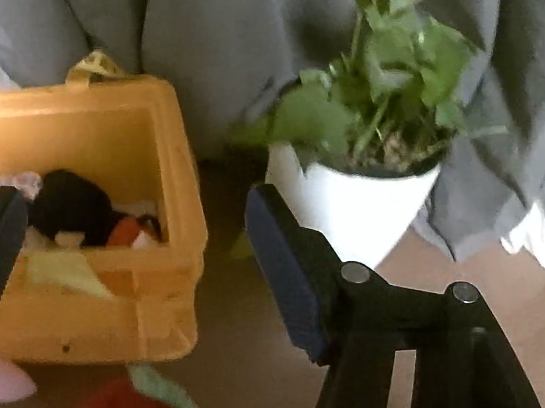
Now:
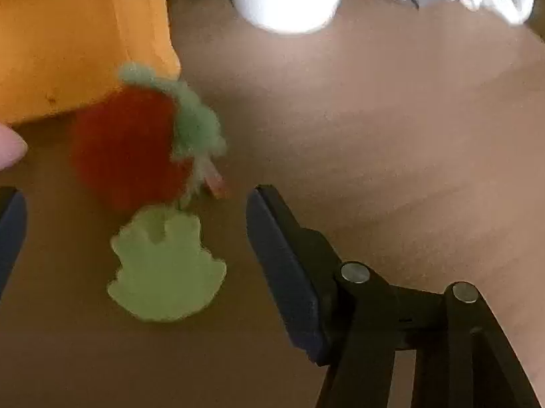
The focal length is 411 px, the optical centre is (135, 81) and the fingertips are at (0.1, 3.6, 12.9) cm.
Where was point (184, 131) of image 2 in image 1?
out of view
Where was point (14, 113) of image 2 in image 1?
[27, 352]
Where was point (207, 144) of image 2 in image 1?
out of view
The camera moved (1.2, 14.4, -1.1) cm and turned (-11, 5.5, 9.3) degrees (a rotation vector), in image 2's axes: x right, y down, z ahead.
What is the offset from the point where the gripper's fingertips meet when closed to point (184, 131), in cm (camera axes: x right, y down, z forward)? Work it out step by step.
In image 1: out of view, so can't triangulate
Depth by eye ≈ 21.2 cm
Right of the camera = (x − centre x) × depth ÷ focal length = (184 − 135) × 21.2 ÷ 411 = 2.5 cm
Down from the camera = (y − centre y) × depth ÷ focal length = (131 − 81) × 21.2 ÷ 411 = 2.6 cm
Offset = (right, down, depth) − fingertips = (2.5, 2.6, 21.2) − (0.1, 3.6, 12.9) = (2.4, -1.0, 8.3) cm
If I closed now, would that point be between the fingertips? no
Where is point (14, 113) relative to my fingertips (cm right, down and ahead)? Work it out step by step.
In image 1: (27, 352)
Lens distortion: too large to triangulate
Depth by eye ≈ 29.7 cm
Right of the camera ≈ -9.0 cm
Down from the camera ≈ 2.4 cm
Offset = (right, down, depth) − fingertips = (-9.0, 2.4, 29.7) − (0.1, 3.6, 12.9) = (-9.1, -1.2, 16.8) cm
If I closed now, would that point be between the fingertips? no
